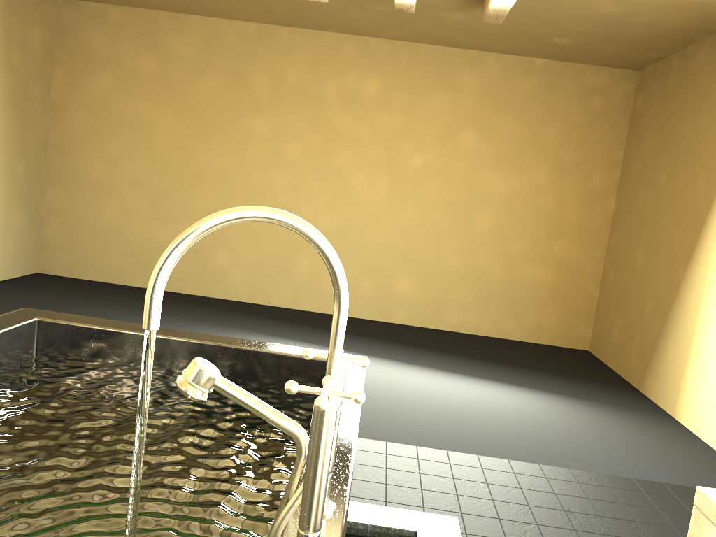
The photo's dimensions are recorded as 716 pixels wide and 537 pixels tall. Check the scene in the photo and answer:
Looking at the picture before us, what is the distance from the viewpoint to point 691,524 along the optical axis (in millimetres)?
2121

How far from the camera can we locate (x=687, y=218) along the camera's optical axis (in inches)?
173

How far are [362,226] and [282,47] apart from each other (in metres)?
1.84

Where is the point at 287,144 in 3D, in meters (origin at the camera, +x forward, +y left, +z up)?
(5.93, 0.67, 1.10)

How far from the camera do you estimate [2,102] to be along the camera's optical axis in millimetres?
5283

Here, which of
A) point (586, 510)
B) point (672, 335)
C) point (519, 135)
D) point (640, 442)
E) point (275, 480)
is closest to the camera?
point (275, 480)

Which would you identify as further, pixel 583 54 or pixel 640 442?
pixel 583 54

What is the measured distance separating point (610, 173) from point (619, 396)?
7.37 ft

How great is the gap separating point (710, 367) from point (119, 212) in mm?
5176

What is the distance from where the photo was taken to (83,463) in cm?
124

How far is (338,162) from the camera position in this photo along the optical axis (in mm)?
5926

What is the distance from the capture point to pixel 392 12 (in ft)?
16.1

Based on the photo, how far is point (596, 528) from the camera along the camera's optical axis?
255 centimetres

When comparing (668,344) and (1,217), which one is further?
(1,217)

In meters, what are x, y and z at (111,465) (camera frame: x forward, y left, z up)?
(1.23, 0.49, -0.41)

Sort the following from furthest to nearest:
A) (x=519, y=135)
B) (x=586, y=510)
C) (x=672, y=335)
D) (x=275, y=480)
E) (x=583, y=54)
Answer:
(x=519, y=135) > (x=583, y=54) > (x=672, y=335) > (x=586, y=510) > (x=275, y=480)

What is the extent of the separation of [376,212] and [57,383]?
4.51 m

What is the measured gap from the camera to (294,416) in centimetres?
163

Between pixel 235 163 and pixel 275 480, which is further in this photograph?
pixel 235 163

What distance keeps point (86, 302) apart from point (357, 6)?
3305mm

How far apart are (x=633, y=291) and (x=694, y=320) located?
105cm

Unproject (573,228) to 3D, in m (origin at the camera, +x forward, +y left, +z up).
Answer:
(5.89, -2.04, 0.29)

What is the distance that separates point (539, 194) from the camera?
5.87 m
